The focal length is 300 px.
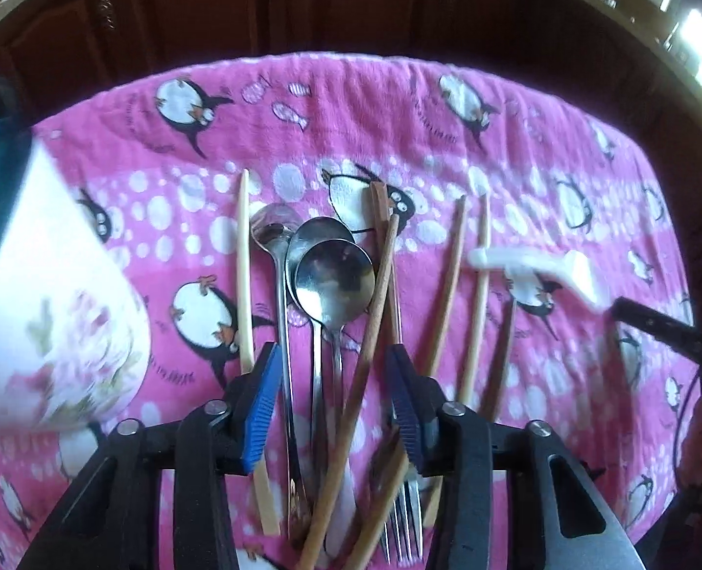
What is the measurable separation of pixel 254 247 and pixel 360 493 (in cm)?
13.6

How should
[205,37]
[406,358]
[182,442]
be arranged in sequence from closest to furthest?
[182,442], [406,358], [205,37]

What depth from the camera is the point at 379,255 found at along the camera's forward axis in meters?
0.163

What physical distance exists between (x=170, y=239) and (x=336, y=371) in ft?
0.386

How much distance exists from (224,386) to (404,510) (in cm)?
10.5

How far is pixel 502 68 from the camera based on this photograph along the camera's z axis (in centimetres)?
71.0

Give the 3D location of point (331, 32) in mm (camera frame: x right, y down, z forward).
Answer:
(-36, -625, 553)

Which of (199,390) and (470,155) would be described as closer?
(199,390)

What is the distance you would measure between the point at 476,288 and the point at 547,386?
7.6 centimetres

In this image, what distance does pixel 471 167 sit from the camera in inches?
7.54

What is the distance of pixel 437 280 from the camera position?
0.164m

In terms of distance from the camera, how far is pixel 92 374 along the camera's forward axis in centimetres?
7.6

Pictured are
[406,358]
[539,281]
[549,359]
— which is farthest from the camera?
[539,281]

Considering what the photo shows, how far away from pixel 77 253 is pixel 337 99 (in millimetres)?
164

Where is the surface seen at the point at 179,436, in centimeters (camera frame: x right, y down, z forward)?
(-4.3, 4.0, 6.2)

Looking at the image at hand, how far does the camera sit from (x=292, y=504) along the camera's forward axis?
0.360 feet

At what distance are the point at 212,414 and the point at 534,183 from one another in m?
0.253

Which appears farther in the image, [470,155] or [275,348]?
[470,155]

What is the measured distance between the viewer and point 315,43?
575 millimetres

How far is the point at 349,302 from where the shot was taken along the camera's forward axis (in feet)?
0.479

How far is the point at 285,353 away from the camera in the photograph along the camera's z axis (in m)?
0.137

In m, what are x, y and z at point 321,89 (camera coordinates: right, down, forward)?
(-0.016, -0.121, 0.159)

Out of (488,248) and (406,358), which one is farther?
(488,248)
